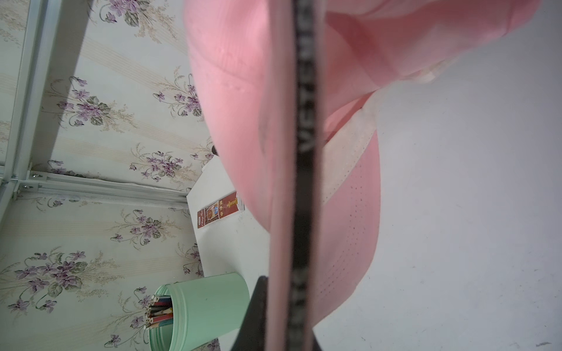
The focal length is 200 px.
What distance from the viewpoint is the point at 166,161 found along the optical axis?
2.015 ft

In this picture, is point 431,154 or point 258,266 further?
point 258,266

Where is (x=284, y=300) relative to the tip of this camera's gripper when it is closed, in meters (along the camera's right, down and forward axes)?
(0.002, -0.019, -0.043)

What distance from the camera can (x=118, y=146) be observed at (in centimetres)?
52.5

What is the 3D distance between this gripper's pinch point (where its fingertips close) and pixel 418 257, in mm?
240

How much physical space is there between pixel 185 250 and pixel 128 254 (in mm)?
148

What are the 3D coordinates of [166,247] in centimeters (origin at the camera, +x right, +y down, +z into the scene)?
(-32.7, 20.3, 58.1)

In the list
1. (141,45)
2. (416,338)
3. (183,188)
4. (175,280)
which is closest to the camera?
(416,338)

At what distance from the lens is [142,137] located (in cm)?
53.6

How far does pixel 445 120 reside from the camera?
25.6 cm

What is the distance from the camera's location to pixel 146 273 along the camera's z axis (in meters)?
0.505

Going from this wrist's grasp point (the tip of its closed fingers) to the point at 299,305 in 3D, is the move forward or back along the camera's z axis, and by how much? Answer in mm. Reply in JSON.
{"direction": "back", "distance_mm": 44}

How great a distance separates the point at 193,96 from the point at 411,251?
1.813 feet

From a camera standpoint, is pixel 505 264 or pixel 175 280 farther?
pixel 175 280

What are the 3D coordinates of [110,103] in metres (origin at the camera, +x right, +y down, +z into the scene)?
(-0.385, -0.151, 0.455)

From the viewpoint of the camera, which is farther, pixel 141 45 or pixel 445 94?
pixel 141 45

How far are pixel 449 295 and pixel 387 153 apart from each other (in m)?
0.176

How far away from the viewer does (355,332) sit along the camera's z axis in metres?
0.279

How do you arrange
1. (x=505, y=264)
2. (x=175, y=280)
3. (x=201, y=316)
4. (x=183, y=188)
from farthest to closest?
1. (x=183, y=188)
2. (x=175, y=280)
3. (x=201, y=316)
4. (x=505, y=264)

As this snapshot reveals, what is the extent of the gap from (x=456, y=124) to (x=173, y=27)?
20.71 inches

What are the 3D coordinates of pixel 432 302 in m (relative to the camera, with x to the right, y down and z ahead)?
(0.184, 0.143, 0.234)

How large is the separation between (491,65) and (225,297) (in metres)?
0.520

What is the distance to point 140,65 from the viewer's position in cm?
43.1

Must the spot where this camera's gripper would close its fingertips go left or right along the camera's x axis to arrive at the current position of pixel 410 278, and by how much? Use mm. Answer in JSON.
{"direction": "right", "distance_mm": 169}

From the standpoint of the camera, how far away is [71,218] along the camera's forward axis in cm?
47.6

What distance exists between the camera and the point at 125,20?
0.376m

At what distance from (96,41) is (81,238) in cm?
40.7
